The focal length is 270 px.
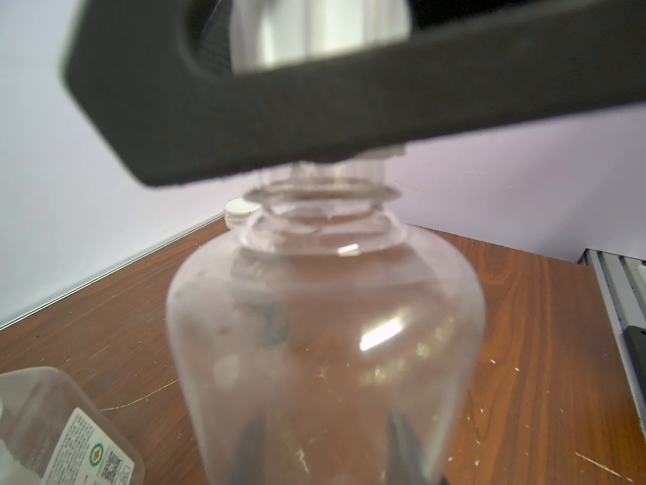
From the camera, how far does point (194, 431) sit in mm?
247

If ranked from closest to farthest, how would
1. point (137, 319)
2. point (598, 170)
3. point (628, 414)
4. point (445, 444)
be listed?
point (445, 444), point (628, 414), point (137, 319), point (598, 170)

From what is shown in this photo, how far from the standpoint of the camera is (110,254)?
477 millimetres

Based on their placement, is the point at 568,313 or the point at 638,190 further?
the point at 638,190

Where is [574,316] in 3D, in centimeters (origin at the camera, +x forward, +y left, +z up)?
(36.8, -33.9, -9.4)

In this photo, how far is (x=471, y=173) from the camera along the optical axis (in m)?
0.526

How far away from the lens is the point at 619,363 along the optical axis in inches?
12.13

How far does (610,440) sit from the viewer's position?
242 mm

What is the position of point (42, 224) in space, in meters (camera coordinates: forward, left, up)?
(0.394, 0.417, 0.025)

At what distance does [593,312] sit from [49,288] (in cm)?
80.6

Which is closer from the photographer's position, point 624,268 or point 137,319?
point 137,319

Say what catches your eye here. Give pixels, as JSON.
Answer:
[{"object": "rounded clear plastic bottle", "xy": [323, 336]}, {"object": "white round cap", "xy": [318, 38]}]

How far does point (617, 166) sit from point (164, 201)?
75.8 centimetres

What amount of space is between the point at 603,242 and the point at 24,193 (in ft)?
2.947

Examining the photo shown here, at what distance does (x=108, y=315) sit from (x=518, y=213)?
0.697 m

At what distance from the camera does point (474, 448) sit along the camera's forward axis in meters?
0.237

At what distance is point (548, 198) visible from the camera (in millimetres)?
484

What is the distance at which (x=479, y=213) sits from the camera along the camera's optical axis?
54.7 cm
